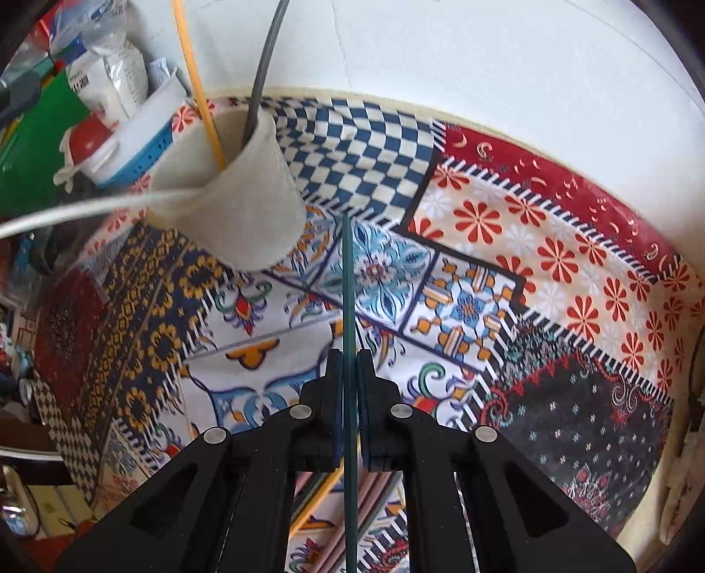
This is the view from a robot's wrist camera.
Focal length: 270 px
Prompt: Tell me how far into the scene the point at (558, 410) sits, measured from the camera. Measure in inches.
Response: The camera is 5.2 inches from the point at (558, 410).

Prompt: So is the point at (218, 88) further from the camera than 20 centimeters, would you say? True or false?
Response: true

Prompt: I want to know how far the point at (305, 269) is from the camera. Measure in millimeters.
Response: The point at (305, 269) sits about 197 millimeters away.

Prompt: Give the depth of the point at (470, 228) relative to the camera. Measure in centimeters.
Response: I'd estimate 18.5 centimeters.

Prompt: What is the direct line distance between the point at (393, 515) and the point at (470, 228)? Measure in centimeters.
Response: They're about 21.0 centimeters apart.

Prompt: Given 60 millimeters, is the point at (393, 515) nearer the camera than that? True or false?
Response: false

